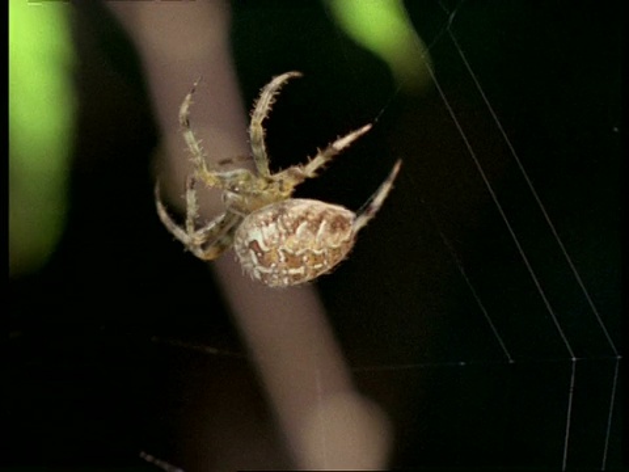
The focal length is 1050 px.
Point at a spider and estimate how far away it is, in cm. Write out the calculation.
Position in the image: (270, 206)
Edges: (157, 185), (354, 237)
Apparent size = sqrt((354 - 157)**2 + (237 - 185)**2) = 204 px
True size ~ 1.9 cm
Distance = focal length * true size / apparent size = 1050 * 1.9 / 204 = 9.8 cm
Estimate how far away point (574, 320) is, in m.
0.117
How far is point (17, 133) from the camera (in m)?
0.116
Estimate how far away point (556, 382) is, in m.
0.119
